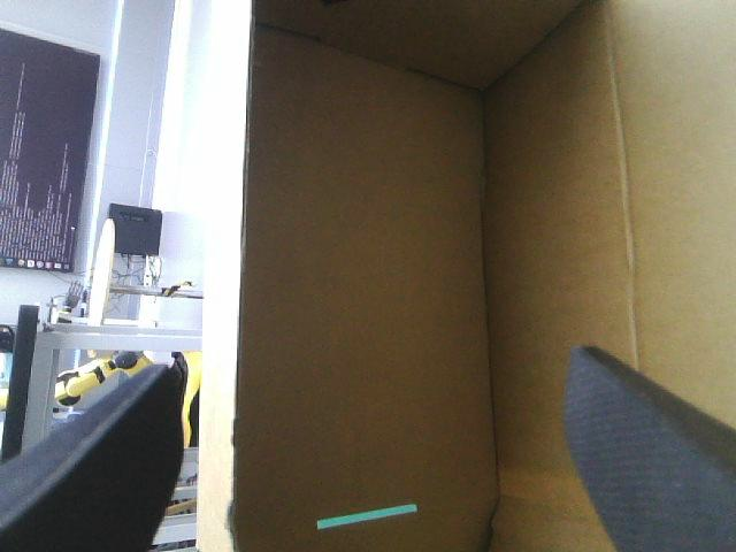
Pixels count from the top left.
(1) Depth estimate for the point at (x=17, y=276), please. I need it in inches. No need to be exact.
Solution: 160 in.
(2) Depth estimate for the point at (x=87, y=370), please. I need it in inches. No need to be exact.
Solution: 104 in.
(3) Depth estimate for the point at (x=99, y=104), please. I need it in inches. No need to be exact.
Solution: 167 in.
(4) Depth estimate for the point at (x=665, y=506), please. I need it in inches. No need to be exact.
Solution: 3 in.
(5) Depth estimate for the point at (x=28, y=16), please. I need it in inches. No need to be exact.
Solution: 156 in.
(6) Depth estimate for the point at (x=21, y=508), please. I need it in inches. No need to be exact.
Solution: 3 in.
